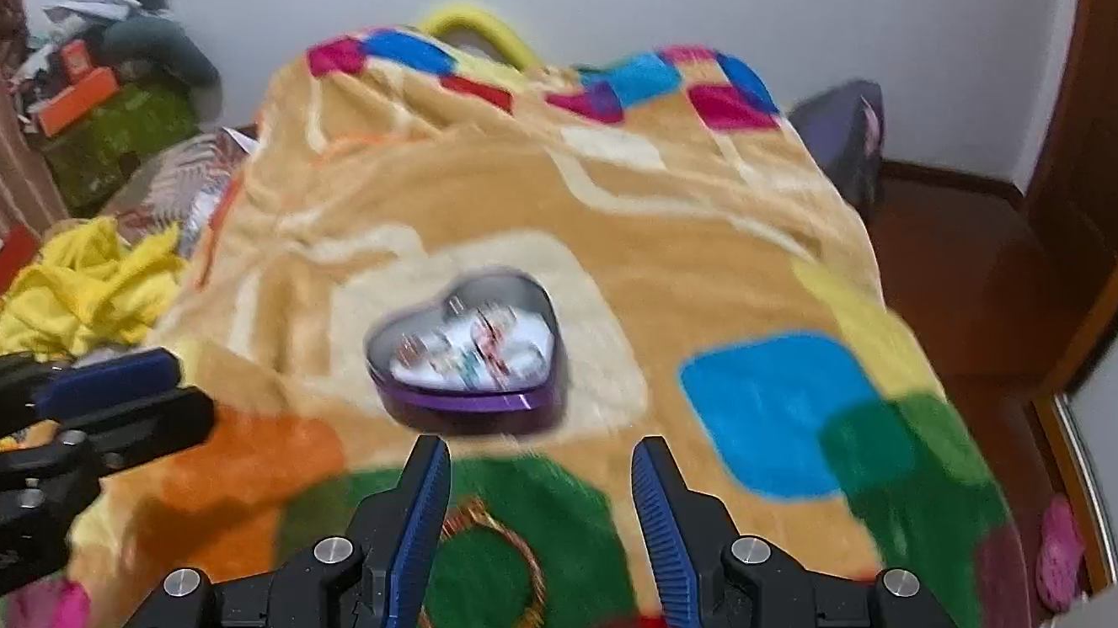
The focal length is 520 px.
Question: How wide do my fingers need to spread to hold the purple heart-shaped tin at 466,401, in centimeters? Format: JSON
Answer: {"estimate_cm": 9.2}

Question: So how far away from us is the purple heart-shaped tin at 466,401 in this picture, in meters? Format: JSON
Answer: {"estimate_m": 0.225}

